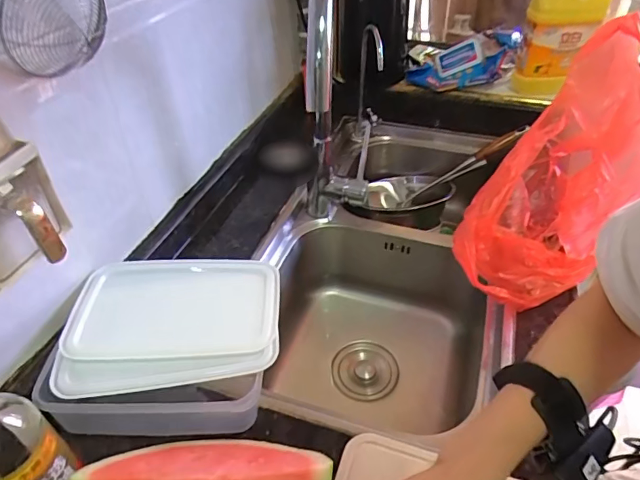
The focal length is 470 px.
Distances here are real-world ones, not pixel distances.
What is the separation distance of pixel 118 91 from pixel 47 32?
0.512ft

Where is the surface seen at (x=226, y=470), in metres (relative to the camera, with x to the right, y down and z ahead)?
(-0.081, 0.199, 0.405)

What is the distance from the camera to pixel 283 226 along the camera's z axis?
0.822 m

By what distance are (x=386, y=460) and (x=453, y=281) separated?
378mm

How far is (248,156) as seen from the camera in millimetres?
935

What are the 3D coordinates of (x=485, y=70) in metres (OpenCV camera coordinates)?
(0.374, -0.381, 1.047)

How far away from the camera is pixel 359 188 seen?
0.797 metres

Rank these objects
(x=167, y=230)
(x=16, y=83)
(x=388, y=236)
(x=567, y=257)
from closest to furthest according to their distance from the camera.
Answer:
(x=16, y=83)
(x=567, y=257)
(x=167, y=230)
(x=388, y=236)

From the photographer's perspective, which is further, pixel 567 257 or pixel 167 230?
pixel 167 230

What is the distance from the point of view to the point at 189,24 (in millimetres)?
789

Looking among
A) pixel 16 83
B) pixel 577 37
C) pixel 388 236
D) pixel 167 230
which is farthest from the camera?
pixel 577 37

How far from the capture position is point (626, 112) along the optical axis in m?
0.654

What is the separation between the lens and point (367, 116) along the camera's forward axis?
106.8 cm

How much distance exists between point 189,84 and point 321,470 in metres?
0.823

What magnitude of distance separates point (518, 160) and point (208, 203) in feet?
1.644

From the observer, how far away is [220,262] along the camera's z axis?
2.000ft

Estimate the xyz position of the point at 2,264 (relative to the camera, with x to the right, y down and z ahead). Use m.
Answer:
(-0.257, 0.020, 0.383)

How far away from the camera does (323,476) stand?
15.30 inches

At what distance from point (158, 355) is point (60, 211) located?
17.6 centimetres

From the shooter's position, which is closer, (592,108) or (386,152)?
(592,108)

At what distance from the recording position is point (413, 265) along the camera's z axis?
82.7 centimetres

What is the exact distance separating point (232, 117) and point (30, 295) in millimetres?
749

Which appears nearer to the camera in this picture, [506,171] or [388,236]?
[506,171]
